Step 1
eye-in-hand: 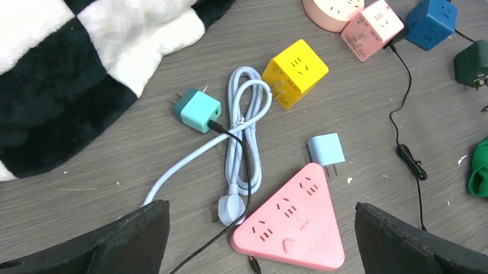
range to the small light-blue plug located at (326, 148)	42.8cm
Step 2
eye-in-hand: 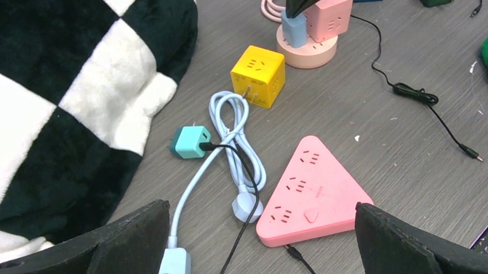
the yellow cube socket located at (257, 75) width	7.7cm
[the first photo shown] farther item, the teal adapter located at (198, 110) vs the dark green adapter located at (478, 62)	the dark green adapter
